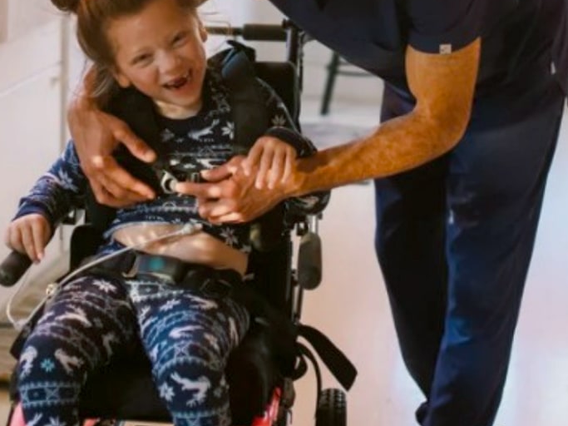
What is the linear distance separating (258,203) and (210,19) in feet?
2.07

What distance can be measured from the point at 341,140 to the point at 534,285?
1.63 metres

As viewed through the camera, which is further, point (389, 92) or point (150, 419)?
point (389, 92)

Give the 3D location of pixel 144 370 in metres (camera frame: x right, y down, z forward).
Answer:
(-0.18, 0.21, 1.83)

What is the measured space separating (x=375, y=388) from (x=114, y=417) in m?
1.35

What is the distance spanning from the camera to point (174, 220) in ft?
6.56

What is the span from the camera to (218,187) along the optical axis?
1.82m

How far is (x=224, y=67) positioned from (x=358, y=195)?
2662 millimetres

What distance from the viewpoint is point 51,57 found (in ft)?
11.6

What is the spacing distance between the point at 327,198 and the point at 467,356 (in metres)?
0.41

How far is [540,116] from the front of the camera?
2087mm

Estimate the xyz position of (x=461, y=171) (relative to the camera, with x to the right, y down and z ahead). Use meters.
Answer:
(0.27, -0.06, 2.13)

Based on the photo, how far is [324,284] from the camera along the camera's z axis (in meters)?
3.76

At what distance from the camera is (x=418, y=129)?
1.80 m

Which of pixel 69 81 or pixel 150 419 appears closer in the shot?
pixel 150 419

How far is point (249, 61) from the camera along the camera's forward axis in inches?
80.7

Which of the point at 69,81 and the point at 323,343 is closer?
the point at 323,343

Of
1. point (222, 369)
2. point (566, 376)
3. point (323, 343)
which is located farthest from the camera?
point (566, 376)

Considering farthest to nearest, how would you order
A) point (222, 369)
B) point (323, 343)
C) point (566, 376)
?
point (566, 376) > point (323, 343) > point (222, 369)

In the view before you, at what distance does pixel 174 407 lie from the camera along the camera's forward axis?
1742 mm

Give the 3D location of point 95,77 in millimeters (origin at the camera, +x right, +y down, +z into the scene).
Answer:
(-276, -197, 2018)

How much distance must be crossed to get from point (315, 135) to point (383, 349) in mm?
2200

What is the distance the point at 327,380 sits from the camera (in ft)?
10.1
